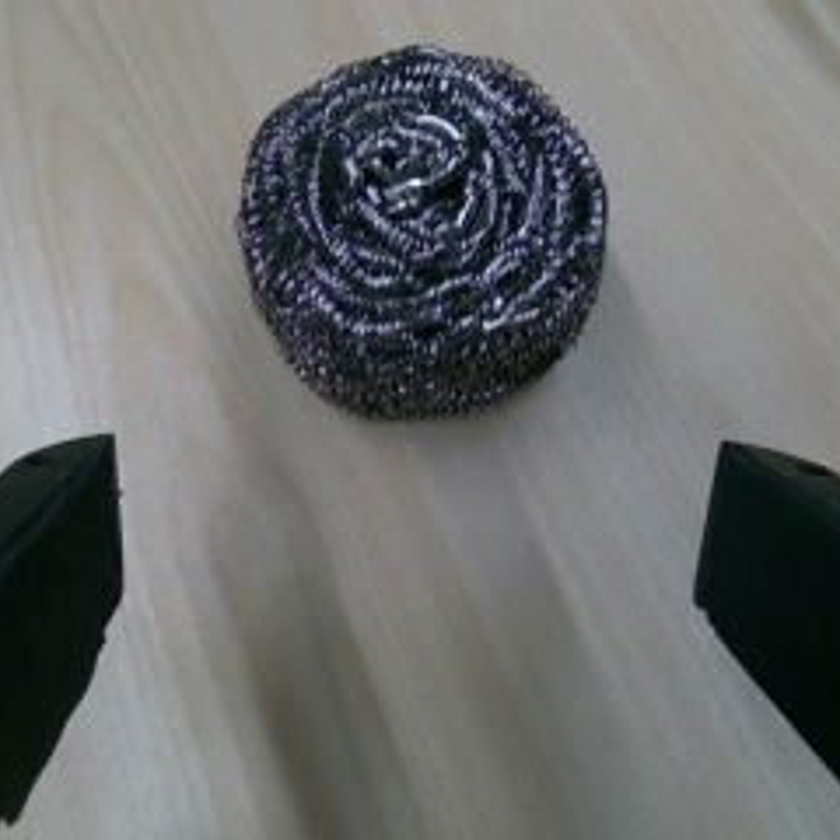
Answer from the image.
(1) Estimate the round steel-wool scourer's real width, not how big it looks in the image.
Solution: Roughly 2.2 inches.
